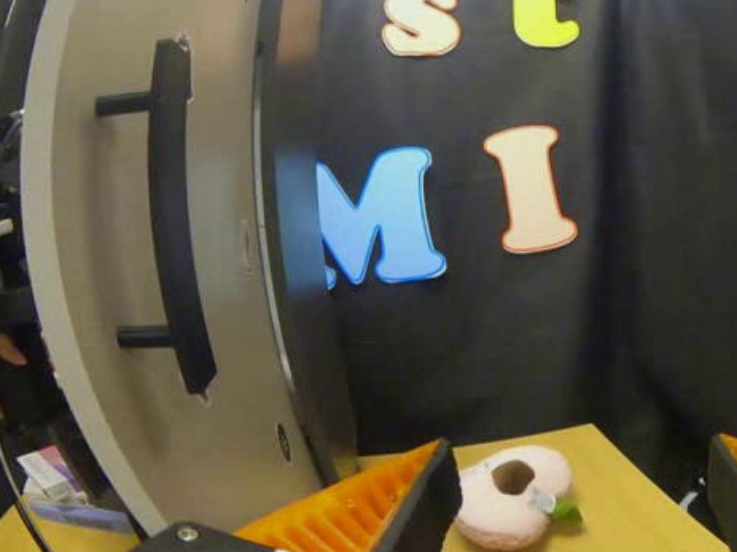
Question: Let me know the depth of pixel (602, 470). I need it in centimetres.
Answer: 67.8 centimetres

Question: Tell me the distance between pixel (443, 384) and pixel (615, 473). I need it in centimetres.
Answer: 40.1 centimetres

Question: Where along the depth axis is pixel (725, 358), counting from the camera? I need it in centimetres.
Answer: 68.9 centimetres

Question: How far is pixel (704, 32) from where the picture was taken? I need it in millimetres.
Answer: 695 millimetres

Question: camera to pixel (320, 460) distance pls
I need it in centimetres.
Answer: 48.3 centimetres

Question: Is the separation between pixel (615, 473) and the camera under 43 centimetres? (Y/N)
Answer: N

